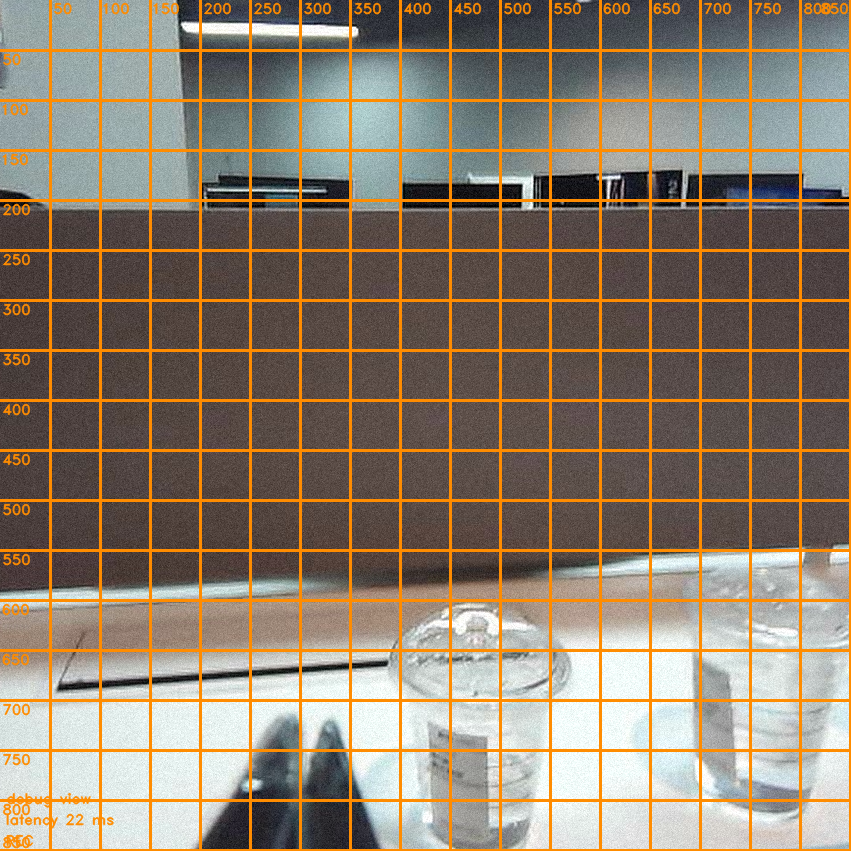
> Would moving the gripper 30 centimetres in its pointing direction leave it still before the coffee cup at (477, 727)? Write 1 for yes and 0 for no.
0
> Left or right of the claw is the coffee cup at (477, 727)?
Right.
